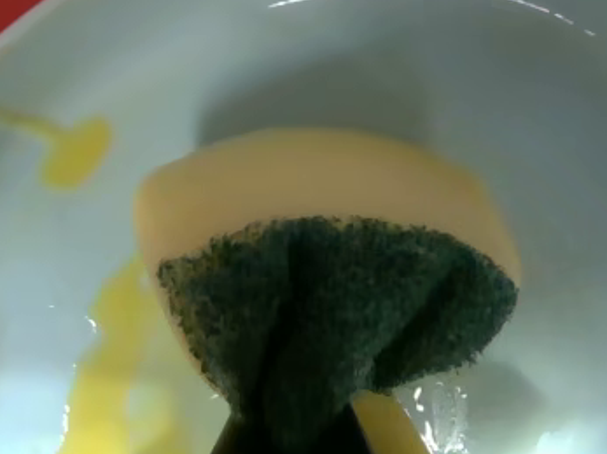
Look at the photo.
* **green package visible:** False.
* **pixel 450,435 camera distance (centimeters):** 11.5
* **pixel of the sponge:** 333,271
